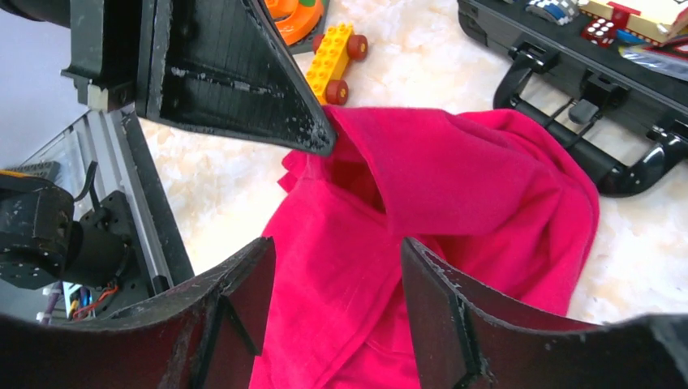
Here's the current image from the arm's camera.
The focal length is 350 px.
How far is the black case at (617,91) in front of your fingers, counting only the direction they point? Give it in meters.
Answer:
Something like 0.138 meters.
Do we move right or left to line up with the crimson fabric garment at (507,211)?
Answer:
Right, I think.
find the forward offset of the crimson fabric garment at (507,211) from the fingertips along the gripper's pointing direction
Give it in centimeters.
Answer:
Estimated 6.3 centimeters.
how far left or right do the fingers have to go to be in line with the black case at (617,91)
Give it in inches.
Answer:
From here, 7.9 inches right.
